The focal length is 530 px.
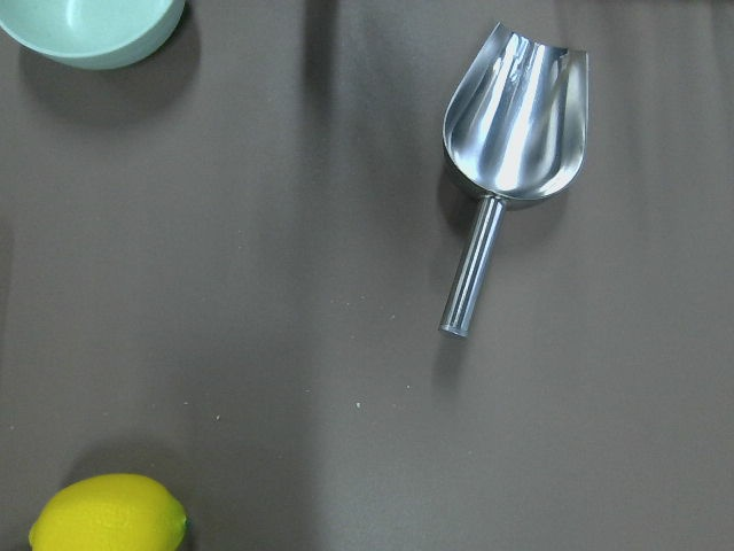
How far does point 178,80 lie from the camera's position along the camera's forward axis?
0.396 m

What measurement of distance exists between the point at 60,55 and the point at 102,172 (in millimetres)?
80

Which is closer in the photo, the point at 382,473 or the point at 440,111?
the point at 382,473

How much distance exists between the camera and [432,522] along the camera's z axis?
1.176 ft

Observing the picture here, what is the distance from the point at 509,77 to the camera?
380 millimetres

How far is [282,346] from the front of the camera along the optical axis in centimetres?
37.2

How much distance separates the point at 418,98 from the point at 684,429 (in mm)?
303

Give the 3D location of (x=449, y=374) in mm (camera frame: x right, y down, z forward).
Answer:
(56, 71, 371)

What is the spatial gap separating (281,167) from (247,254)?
0.225 ft

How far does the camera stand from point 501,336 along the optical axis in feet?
1.229

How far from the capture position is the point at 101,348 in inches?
14.58

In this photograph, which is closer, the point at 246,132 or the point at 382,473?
the point at 382,473

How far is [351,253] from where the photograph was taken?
0.381 m

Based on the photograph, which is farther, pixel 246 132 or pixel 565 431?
pixel 246 132

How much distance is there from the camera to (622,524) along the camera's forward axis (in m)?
0.360

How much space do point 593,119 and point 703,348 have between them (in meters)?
0.183

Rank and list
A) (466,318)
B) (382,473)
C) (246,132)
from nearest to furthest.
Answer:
(466,318)
(382,473)
(246,132)

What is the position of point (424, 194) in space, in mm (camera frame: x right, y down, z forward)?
(41, -58, 387)

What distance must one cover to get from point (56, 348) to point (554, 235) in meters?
0.361

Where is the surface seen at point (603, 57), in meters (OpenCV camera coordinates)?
(0.179, -0.164, 0.402)

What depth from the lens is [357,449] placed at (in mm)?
364

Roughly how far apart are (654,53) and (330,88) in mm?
247

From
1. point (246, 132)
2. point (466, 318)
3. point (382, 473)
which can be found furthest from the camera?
point (246, 132)
